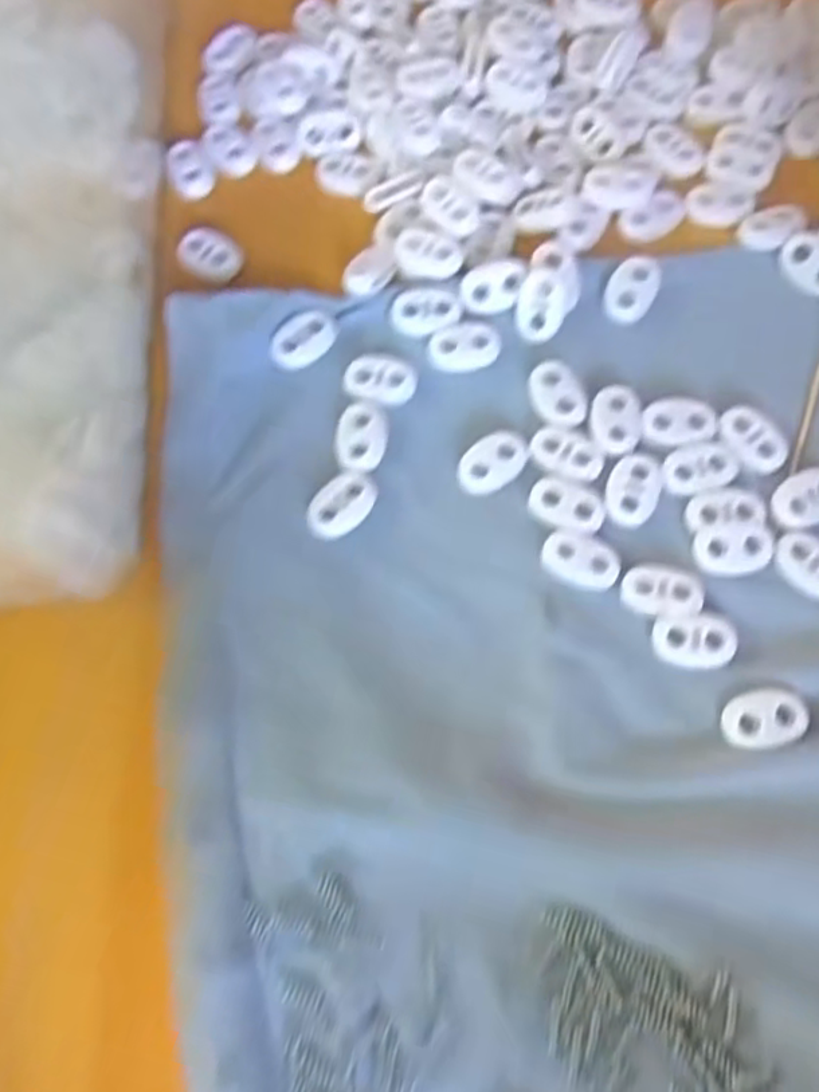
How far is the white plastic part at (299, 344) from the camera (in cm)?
25.5
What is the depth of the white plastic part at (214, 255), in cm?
27.0
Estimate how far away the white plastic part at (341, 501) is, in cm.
23.9
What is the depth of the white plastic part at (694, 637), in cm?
22.2
